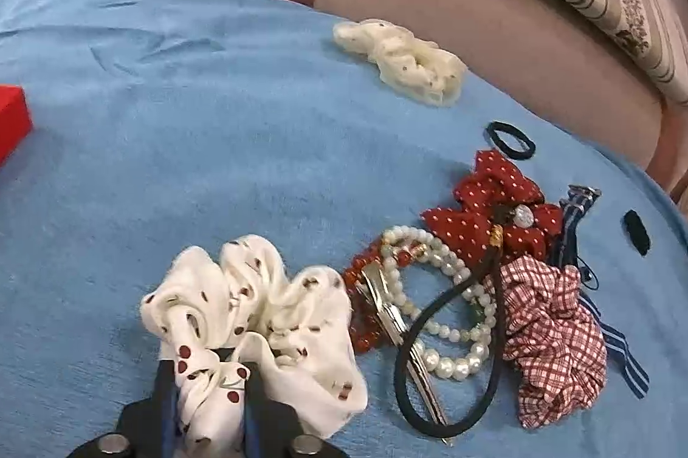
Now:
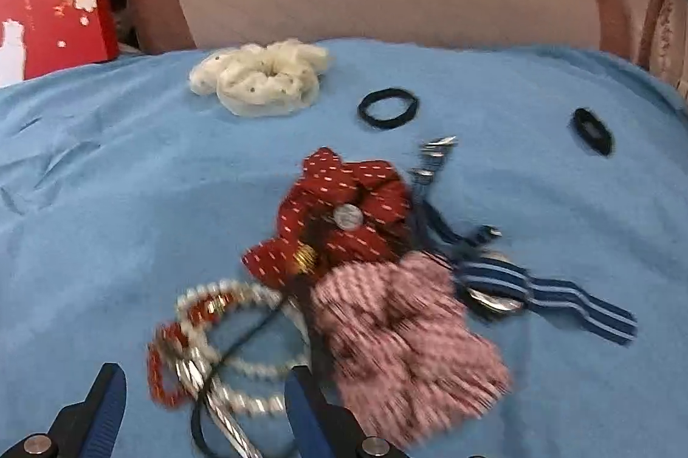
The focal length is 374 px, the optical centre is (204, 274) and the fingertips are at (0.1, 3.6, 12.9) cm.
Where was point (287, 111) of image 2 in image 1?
[427, 101]
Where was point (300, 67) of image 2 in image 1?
[449, 70]
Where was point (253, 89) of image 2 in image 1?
[405, 68]
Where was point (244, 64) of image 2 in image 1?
[404, 43]
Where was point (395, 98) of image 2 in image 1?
[513, 135]
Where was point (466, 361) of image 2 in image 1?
[599, 362]
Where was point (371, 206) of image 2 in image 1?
[539, 215]
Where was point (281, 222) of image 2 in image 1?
[465, 196]
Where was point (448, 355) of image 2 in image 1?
[589, 353]
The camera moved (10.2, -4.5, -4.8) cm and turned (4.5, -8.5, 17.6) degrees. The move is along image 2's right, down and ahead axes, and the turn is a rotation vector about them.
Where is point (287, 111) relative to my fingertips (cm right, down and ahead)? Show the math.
Match in image 1: (427, 101)
Lens distortion: too large to triangulate
Depth by eye ≈ 27.6 cm
Right of the camera ≈ 6.7 cm
Down from the camera ≈ -13.2 cm
From the fingertips = (right, down, depth) − fingertips = (6.7, -13.2, 27.6) − (0.1, 3.6, 12.9) = (6.6, -16.8, 14.7) cm
Between the fingers? no
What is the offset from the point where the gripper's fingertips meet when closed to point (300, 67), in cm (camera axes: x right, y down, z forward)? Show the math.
Match in image 1: (449, 70)
Lens distortion: too large to triangulate
Depth by eye ≈ 26.4 cm
Right of the camera ≈ 7.8 cm
Down from the camera ≈ -17.0 cm
From the fingertips = (right, down, depth) − fingertips = (7.8, -17.0, 26.4) − (0.1, 3.6, 12.9) = (7.7, -20.6, 13.5) cm
Between the fingers? no
